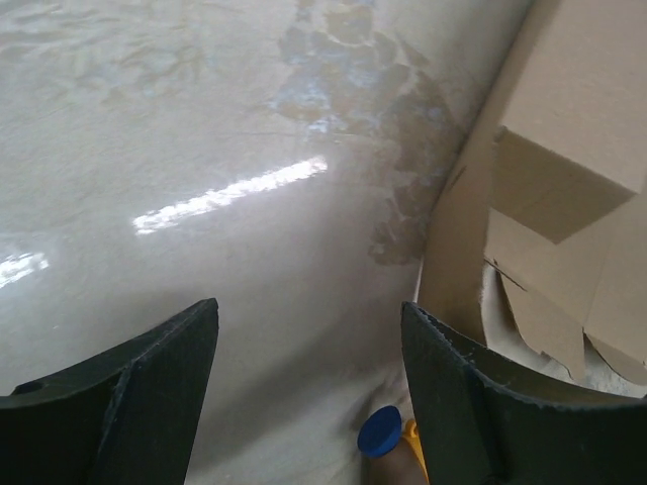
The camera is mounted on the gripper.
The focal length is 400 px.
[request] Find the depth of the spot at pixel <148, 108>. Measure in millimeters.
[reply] The spot at pixel <148, 108> sits about 156 mm away.
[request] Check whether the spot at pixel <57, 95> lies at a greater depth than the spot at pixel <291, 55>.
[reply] no
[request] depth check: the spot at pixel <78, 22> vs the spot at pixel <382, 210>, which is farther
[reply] The spot at pixel <382, 210> is the more distant one.
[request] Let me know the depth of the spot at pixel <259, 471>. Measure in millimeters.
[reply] I'd say 163 mm.
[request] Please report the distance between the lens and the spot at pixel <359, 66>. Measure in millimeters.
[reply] The depth is 200 mm.
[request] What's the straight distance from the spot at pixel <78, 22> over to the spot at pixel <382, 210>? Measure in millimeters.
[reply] 148 mm
